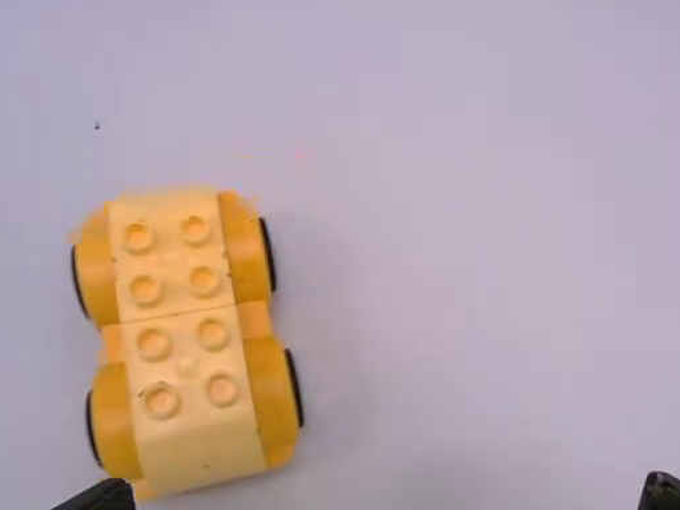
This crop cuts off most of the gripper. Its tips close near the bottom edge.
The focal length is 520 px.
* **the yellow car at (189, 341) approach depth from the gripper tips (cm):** 5.6
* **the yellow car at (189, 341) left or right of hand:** left
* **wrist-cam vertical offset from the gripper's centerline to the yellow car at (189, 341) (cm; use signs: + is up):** 0.3
